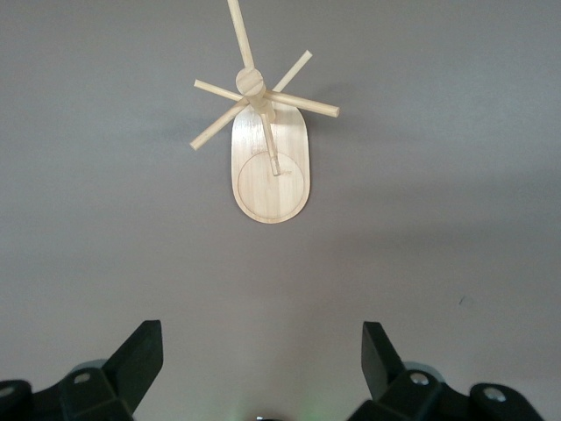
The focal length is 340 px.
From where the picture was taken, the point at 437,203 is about 0.61 m away.
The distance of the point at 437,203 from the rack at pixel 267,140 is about 0.36 m.
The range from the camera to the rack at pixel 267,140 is 0.44 m.
